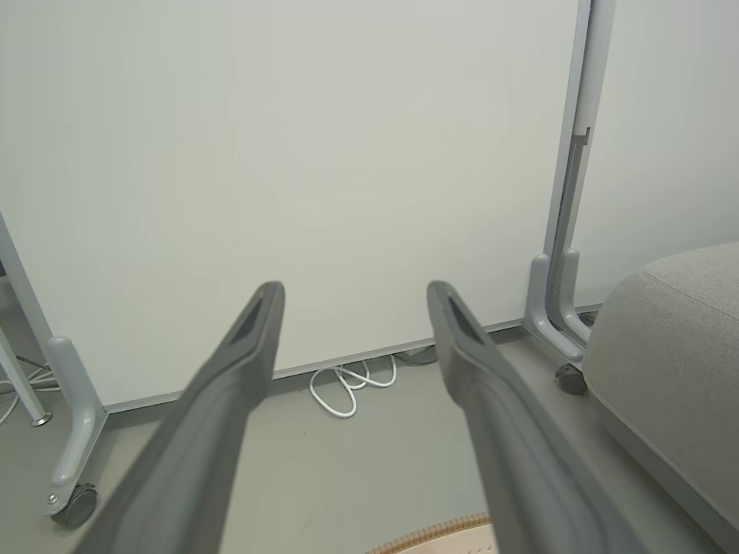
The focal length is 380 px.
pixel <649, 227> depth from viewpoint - 35.2 inches
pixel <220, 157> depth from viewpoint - 23.3 inches
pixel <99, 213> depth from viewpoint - 22.9 inches
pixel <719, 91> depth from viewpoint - 30.5 inches
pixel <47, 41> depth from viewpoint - 18.7 inches
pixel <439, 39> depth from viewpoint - 23.6 inches
